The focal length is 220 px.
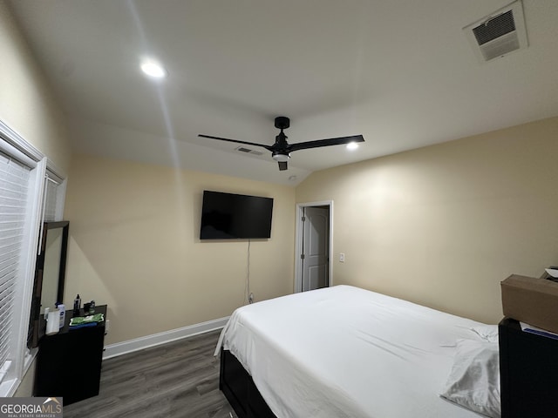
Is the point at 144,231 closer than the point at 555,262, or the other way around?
the point at 555,262

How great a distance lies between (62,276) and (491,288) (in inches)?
179

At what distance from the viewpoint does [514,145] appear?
216cm

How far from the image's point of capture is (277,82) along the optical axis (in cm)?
162

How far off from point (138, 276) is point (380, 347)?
117 inches

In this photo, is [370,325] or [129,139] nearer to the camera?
[370,325]

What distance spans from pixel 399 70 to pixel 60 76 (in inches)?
91.7

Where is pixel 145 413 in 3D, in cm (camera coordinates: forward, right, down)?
(194, -116, 177)

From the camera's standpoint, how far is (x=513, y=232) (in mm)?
2141

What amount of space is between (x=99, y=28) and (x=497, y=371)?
8.87ft

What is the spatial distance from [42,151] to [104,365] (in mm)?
2444

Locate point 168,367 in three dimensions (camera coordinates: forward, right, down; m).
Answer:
(2.59, -1.27, 1.82)

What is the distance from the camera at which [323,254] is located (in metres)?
5.00

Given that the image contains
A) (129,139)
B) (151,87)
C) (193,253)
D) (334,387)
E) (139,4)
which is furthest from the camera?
(193,253)

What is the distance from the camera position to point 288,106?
1.96m

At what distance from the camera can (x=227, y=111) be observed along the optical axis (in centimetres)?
205

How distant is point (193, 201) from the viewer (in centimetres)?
347

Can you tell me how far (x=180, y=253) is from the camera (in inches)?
131

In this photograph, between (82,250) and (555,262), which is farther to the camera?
(82,250)

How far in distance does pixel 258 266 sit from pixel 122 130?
2863mm

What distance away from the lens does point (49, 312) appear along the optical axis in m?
2.12

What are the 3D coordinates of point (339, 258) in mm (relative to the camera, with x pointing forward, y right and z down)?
(3711, 1000, 813)

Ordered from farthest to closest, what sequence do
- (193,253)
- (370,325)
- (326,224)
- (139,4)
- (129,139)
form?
(326,224) → (193,253) → (129,139) → (370,325) → (139,4)
